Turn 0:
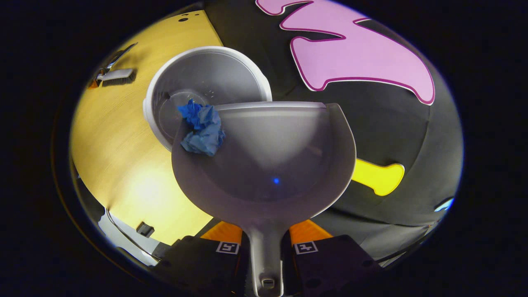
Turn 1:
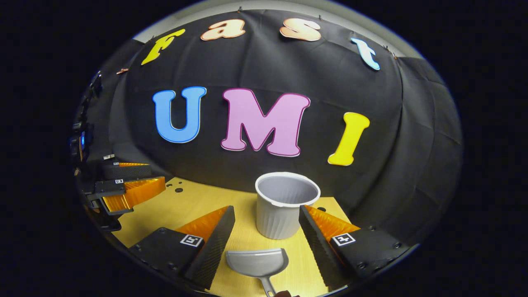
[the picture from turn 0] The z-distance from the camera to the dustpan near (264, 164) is 6 in.
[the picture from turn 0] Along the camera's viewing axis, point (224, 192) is 5 in out.
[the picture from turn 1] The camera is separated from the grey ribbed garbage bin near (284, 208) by 12 in.
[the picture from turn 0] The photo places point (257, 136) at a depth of 6 in.
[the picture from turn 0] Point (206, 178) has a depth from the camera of 5 in.
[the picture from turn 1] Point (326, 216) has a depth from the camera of 4 in.
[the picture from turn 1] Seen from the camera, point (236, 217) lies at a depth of 20 in.
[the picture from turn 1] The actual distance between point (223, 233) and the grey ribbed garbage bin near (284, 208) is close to 10 in.
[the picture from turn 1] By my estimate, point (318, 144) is 22 in from the camera.
